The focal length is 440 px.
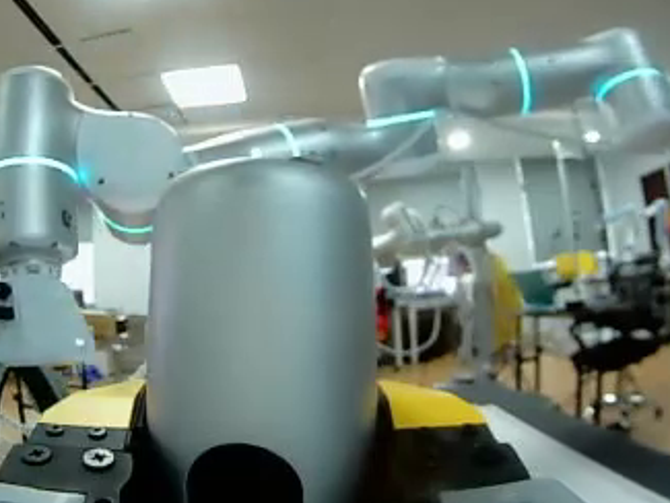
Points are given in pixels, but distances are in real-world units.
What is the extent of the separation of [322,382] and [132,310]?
5435 millimetres

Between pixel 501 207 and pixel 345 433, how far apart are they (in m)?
5.644

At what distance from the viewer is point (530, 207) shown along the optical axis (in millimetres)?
5198

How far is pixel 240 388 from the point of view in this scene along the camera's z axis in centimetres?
7.7

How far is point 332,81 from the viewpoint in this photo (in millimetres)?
3407

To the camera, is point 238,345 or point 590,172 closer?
point 238,345

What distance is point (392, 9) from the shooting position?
248.8cm

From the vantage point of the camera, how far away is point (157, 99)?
3274 millimetres

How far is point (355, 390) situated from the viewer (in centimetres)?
8.7

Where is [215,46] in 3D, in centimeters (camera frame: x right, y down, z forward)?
(-78.9, -139.0, 265.1)

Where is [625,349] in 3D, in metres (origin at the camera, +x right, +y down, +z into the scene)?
(1.672, 0.601, 2.056)

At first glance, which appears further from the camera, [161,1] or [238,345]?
[161,1]

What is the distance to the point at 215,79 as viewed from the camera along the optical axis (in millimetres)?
3072

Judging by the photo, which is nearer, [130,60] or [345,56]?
[130,60]

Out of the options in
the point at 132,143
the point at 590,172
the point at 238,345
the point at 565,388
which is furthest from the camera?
the point at 590,172

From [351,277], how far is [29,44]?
120.91 inches

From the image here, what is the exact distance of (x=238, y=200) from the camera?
8.4 centimetres

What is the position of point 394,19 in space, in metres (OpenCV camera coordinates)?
(0.444, -1.522, 2.609)

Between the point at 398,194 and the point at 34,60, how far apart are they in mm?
3943

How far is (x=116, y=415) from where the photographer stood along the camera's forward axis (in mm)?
81

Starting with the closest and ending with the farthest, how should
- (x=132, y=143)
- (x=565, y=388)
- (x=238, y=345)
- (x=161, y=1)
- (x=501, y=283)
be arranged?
(x=238, y=345) → (x=132, y=143) → (x=161, y=1) → (x=501, y=283) → (x=565, y=388)

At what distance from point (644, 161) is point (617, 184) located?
646mm

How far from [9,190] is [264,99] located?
3557 mm
